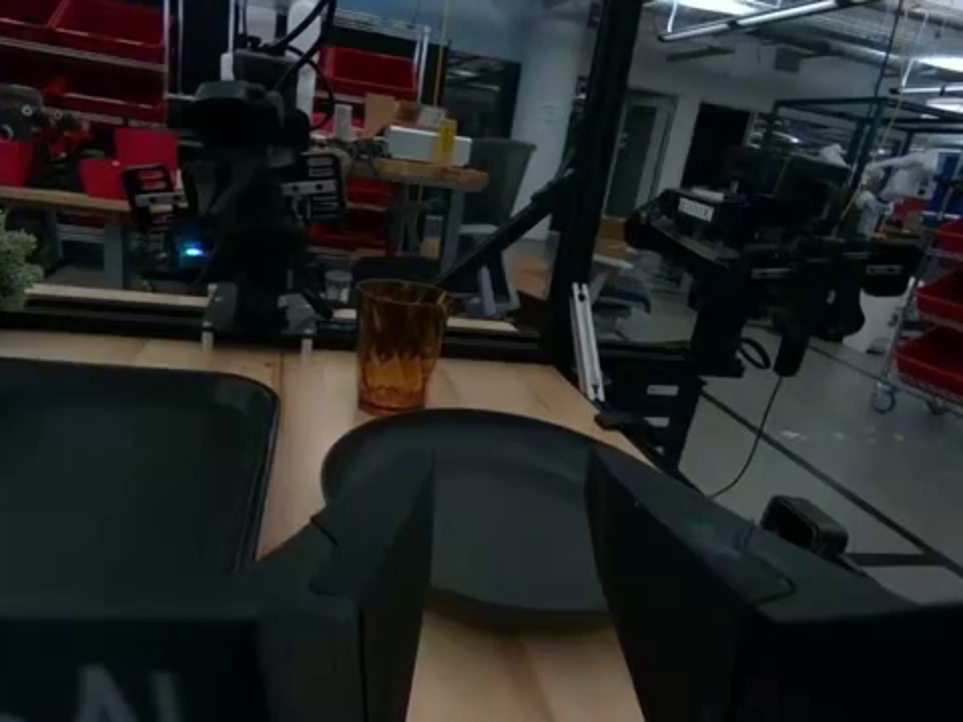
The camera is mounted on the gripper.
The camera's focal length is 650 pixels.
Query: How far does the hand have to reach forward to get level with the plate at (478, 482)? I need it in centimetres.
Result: 34.3
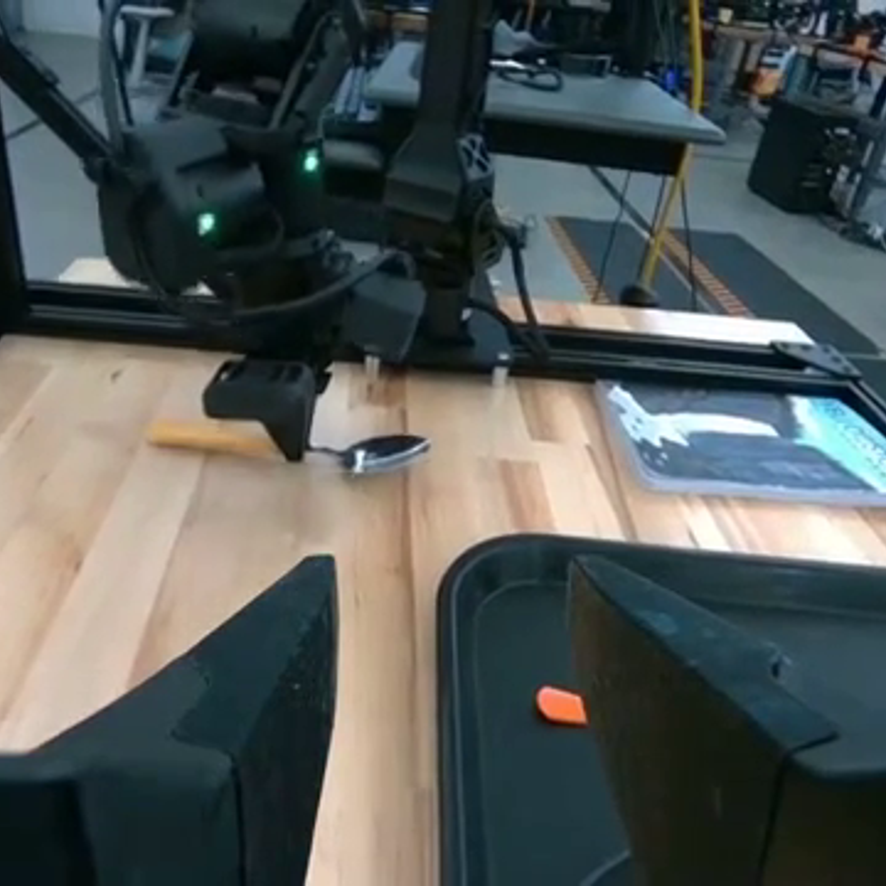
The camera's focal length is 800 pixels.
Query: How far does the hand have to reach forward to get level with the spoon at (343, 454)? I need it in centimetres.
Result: 40.8
